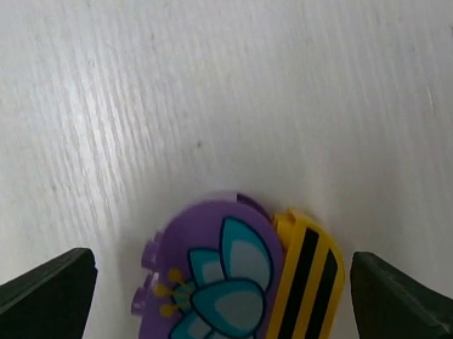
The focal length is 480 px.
Which would a vertical shutter slit moving right-to-left across the frame expose last, the purple rounded lego at column 204, row 312 or the yellow striped lego at column 296, row 311? Return JSON. -> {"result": "the purple rounded lego"}
Seen by the camera, which item is not farther right, the yellow striped lego at column 296, row 311 or the purple rounded lego at column 204, row 312? Return JSON. -> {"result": "the purple rounded lego"}
